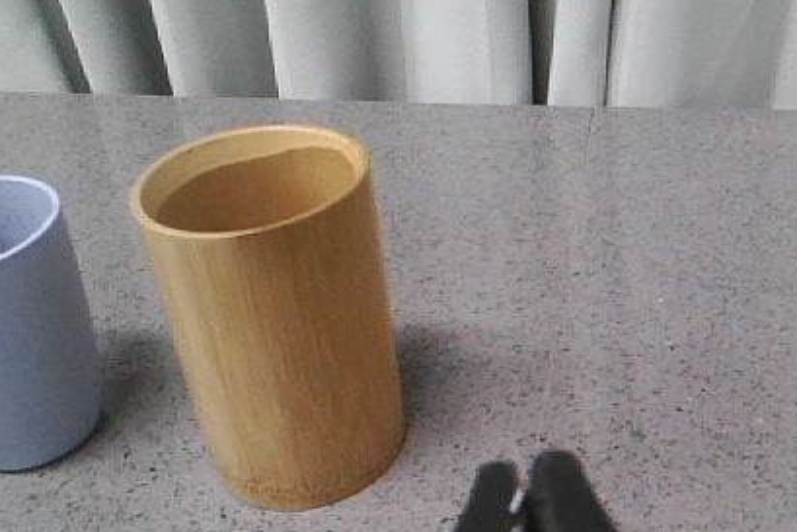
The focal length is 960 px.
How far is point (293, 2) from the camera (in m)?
0.67
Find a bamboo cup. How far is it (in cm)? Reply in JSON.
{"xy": [287, 236], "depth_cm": 30.9}
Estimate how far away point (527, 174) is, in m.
0.60
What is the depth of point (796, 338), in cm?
45.5
